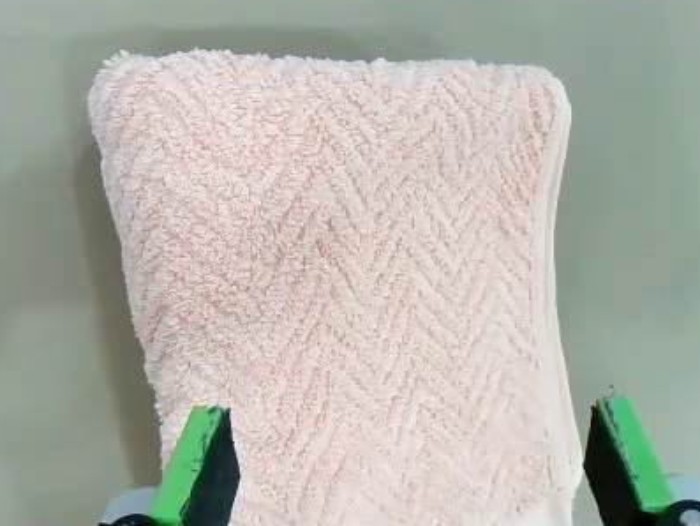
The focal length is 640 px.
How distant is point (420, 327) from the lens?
241 mm

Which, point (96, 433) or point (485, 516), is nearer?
point (96, 433)

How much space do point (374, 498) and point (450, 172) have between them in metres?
0.13

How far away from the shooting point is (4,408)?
0.20 meters

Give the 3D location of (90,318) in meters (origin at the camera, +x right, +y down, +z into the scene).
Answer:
(-0.095, 0.021, 0.221)

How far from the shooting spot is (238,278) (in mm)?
202

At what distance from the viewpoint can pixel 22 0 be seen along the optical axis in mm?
199

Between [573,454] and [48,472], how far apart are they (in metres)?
0.24

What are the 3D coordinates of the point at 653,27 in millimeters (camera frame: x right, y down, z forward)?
(257, -202, 478)

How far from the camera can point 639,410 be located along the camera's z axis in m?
0.46

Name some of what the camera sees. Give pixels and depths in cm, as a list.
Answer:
- folded salmon-pink towel [335,320]: 22.1 cm

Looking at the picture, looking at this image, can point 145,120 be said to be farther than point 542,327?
No

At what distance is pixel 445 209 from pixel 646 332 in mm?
300

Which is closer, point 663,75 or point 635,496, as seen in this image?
point 635,496

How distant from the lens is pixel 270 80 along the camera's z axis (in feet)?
0.67

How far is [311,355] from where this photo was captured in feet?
0.71

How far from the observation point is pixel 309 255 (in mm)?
215

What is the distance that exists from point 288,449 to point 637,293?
0.34m
